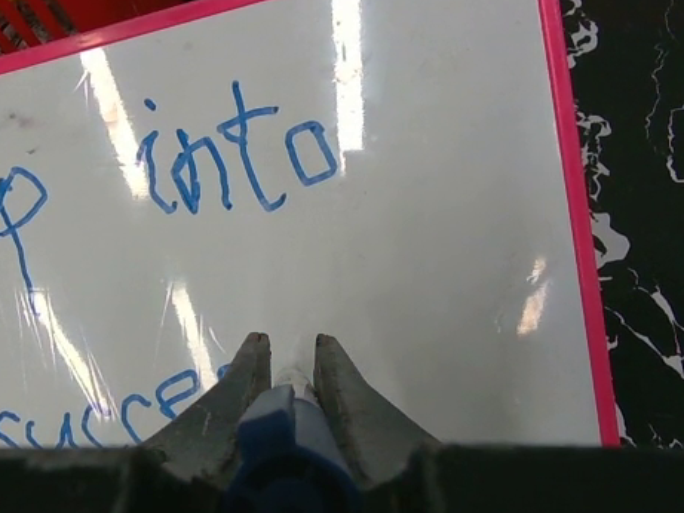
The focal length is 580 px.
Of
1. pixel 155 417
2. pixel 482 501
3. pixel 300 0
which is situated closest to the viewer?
pixel 482 501

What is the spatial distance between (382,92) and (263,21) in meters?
0.046

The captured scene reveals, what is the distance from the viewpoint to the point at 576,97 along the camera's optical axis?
382 mm

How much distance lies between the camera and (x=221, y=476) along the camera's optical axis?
0.215 ft

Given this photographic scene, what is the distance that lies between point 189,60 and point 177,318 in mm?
91

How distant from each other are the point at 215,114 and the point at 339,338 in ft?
0.292

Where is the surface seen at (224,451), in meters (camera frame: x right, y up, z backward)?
(-0.016, -0.027, -0.077)

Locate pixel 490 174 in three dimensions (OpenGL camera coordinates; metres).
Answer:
(0.048, 0.027, -0.196)

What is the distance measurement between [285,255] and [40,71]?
0.358ft

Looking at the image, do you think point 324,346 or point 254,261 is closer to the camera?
point 324,346

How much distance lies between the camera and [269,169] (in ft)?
0.657

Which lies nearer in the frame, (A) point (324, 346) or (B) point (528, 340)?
(A) point (324, 346)

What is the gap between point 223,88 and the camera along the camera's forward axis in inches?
7.77

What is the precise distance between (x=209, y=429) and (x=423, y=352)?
129mm

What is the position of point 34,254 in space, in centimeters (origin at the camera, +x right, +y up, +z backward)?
(-11.6, 0.1, -21.1)

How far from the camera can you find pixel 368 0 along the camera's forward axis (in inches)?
7.51

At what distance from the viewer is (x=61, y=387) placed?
218 mm

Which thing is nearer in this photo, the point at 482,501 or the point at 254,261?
the point at 482,501

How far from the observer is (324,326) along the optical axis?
207mm

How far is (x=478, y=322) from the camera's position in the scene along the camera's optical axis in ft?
0.665

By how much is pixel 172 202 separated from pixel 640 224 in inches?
10.33

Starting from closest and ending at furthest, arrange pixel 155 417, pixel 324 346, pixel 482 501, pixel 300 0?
1. pixel 482 501
2. pixel 324 346
3. pixel 300 0
4. pixel 155 417

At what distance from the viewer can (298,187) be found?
201mm
